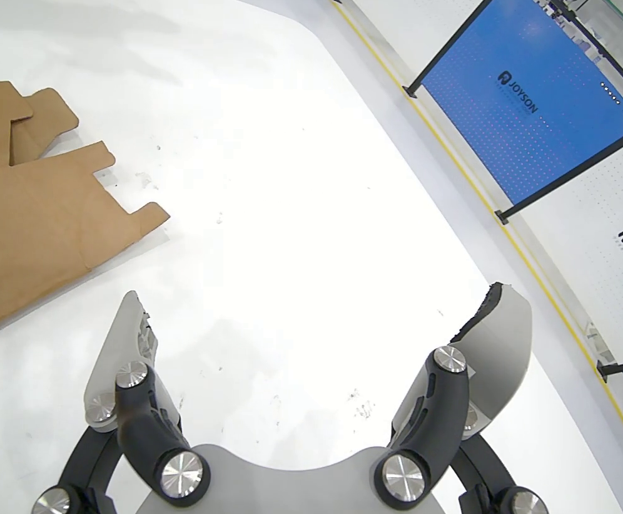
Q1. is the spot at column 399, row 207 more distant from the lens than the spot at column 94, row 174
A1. Yes

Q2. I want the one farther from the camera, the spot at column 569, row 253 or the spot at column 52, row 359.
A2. spot at column 569, row 253

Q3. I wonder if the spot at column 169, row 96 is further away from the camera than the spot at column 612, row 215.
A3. No

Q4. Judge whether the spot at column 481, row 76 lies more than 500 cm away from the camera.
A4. No

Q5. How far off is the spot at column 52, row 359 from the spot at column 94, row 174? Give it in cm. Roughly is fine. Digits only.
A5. 13

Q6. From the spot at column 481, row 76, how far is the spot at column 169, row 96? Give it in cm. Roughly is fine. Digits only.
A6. 305

